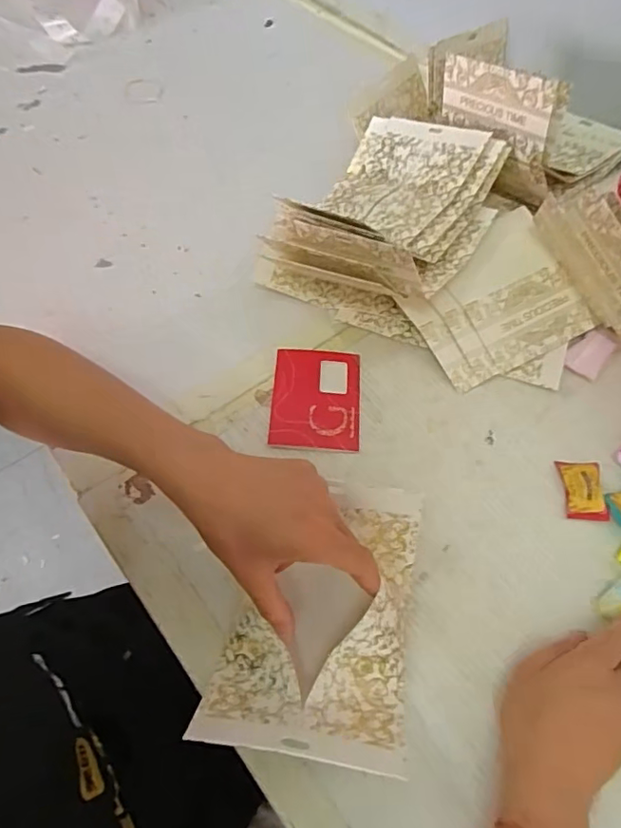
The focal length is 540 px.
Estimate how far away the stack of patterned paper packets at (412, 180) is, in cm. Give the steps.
Opposite edges: (364, 134), (487, 195)
Actual size ≈ 14.3 cm
Size in pixels = √((487 − 364)² + (195 − 134)²) = 137 px
Distance from the camera = focal length × actual size ÷ size in pixels = 540 × 14.3 ÷ 137 = 56.4 cm
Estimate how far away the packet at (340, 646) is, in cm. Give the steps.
Opposite edges: (332, 484), (332, 765)
Actual size ≈ 19.2 cm
Size in pixels = 765 − 484 = 281 px
Distance from the camera = focal length × actual size ÷ size in pixels = 540 × 19.2 ÷ 281 = 36.9 cm
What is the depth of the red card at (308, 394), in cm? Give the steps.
Opposite edges: (312, 349), (312, 449)
Actual size ≈ 9.0 cm
Size in pixels = 449 − 349 = 100 px
Distance from the camera = focal length × actual size ÷ size in pixels = 540 × 9.0 ÷ 100 = 48.6 cm
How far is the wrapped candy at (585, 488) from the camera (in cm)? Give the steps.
Opposite edges: (576, 462), (588, 521)
Actual size ≈ 4.9 cm
Size in pixels = √((588 − 576)² + (521 − 462)²) = 60 px
Distance from the camera = focal length × actual size ÷ size in pixels = 540 × 4.9 ÷ 60 = 44.1 cm
